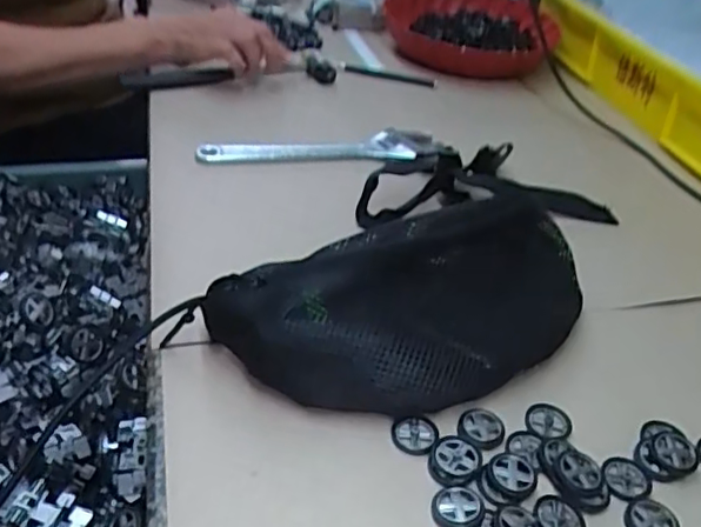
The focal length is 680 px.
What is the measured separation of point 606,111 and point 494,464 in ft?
1.90

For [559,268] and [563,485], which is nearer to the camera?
[563,485]

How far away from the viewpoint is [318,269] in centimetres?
40.4

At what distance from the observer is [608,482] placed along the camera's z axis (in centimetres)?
38.6

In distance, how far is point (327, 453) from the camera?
38.6cm

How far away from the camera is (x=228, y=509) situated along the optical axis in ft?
1.17

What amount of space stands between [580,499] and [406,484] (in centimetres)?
9.5

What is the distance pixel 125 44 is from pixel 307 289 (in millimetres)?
505

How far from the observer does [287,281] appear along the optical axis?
1.322ft

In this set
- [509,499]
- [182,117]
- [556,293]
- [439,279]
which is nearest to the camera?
[509,499]

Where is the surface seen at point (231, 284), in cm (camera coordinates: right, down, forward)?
(-7.2, 1.2, 41.0)

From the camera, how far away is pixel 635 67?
838mm

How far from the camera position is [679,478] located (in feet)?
1.29

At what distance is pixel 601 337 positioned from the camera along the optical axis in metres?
0.51

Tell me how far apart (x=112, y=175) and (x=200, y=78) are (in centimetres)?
15.2

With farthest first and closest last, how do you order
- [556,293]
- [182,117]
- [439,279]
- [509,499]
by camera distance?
[182,117]
[556,293]
[439,279]
[509,499]

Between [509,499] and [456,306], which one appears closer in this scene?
[509,499]

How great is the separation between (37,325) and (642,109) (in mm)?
696

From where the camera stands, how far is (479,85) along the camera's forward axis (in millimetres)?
895

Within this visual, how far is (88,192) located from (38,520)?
0.38 metres

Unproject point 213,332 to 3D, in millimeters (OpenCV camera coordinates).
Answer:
(-87, 44, 433)

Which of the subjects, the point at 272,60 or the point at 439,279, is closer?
the point at 439,279

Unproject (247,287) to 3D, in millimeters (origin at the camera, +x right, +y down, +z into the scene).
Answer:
(-61, 14, 403)
